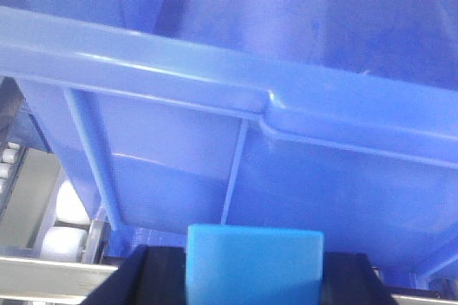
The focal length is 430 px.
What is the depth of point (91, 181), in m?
0.249
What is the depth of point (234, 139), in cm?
18.4
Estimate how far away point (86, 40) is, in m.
0.140
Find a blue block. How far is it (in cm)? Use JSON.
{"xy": [254, 277], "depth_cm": 10.3}
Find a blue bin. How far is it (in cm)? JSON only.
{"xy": [364, 123], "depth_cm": 14.1}
